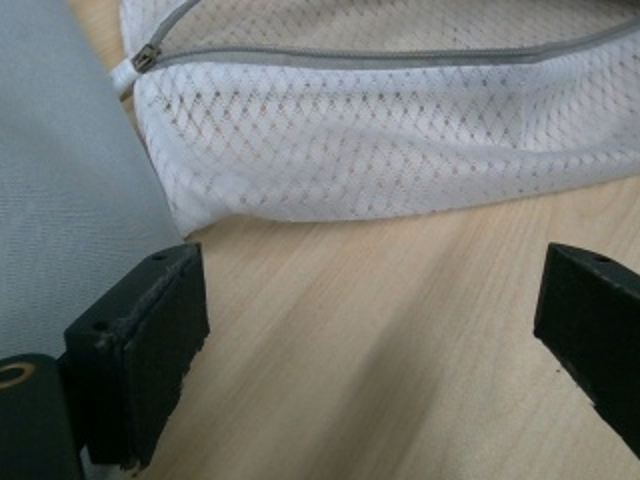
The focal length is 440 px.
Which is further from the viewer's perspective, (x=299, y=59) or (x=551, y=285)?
(x=299, y=59)

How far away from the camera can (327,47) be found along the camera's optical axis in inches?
7.16

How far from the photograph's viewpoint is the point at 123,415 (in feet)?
0.212

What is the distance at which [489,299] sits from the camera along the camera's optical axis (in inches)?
5.58

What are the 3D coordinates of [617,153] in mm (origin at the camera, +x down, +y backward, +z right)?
(-34, -166, 117)

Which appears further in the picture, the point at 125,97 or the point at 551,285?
the point at 125,97

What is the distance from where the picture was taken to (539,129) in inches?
6.67

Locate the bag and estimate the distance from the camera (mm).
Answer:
[431, 129], 160 mm

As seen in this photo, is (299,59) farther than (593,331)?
Yes

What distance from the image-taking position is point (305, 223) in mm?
150

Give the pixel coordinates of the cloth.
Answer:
[11,201]

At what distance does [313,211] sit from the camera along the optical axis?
0.480 ft

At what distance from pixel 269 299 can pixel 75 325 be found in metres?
0.076

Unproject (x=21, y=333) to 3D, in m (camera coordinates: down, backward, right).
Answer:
(0.017, -0.081, -0.055)

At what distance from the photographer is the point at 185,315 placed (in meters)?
0.084

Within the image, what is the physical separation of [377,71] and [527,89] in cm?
6.1

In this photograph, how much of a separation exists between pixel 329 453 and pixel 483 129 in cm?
12.6

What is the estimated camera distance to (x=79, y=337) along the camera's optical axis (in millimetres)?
62

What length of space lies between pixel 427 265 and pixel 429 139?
0.048 metres
